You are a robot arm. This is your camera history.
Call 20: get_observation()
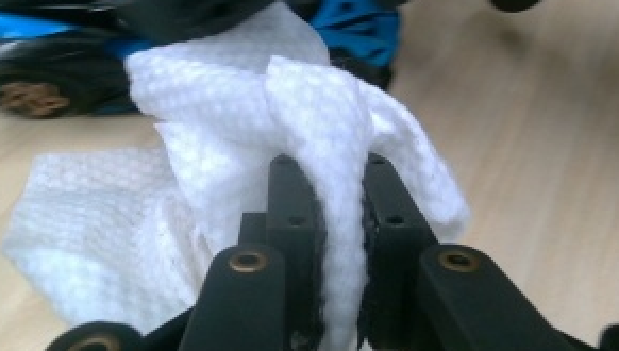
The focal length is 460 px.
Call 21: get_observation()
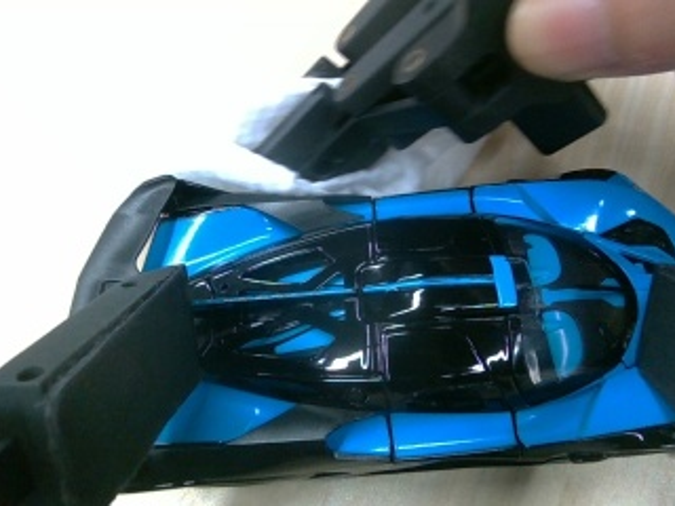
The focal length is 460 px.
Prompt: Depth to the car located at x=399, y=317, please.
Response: 9.7 centimeters

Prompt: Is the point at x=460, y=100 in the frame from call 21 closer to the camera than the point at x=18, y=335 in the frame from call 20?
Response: Yes

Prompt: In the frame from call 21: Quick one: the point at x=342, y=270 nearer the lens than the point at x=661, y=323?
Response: No

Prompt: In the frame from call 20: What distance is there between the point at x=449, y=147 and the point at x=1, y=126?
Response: 14.8 centimeters

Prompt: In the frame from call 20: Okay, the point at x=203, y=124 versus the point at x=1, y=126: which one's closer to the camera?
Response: The point at x=203, y=124

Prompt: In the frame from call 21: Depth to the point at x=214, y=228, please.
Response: 11.1 centimeters

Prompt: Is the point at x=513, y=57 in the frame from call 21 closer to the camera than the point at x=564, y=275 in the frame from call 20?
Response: Yes

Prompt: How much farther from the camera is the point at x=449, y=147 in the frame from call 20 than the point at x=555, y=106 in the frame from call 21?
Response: 6.8 centimeters

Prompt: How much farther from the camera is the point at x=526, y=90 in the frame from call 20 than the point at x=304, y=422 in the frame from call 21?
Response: 9.3 centimeters

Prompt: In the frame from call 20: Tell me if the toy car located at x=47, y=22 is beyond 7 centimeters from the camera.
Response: Yes

